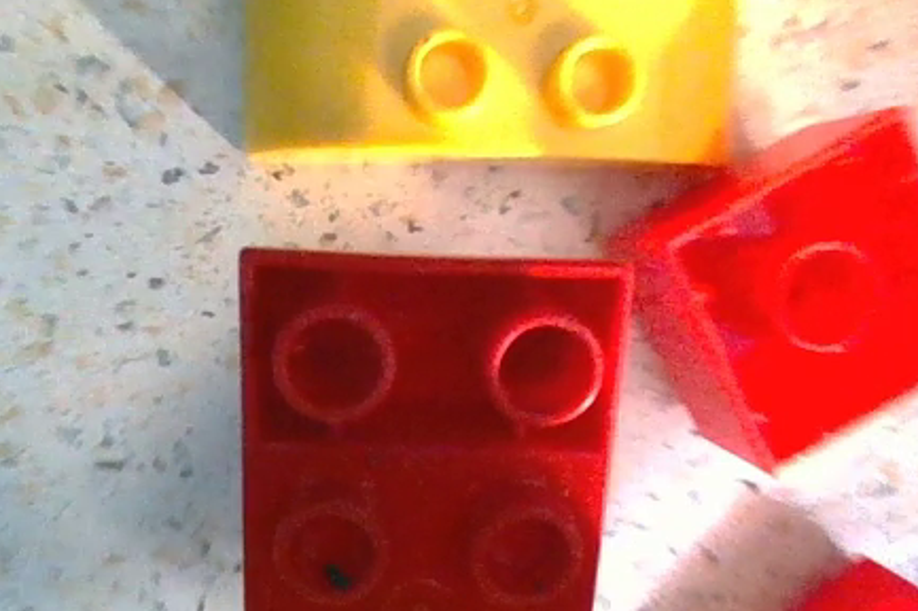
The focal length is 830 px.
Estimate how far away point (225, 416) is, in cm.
11.4
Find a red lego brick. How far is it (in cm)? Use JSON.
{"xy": [429, 397], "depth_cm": 6.6}
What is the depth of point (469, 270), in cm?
6.3
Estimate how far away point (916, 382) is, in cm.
9.7
